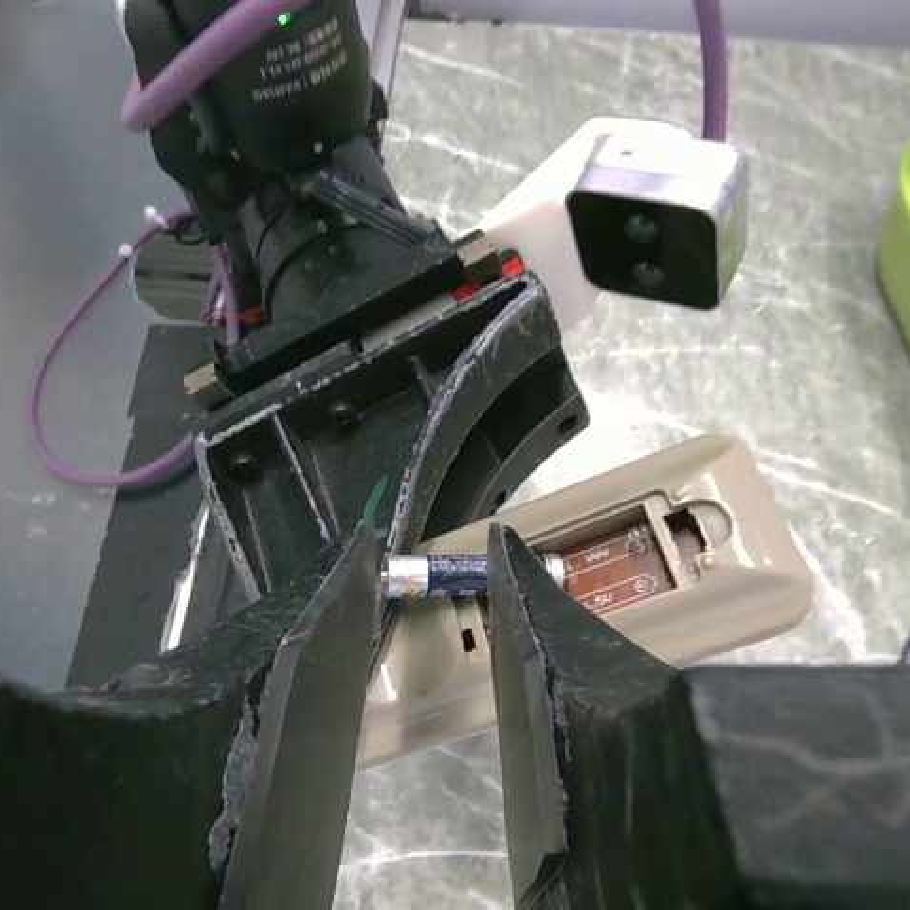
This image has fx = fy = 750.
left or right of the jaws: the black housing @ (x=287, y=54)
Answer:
left
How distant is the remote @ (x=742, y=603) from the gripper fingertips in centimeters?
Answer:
7.9 centimetres
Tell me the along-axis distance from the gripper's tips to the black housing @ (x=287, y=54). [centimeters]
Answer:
13.2 centimetres
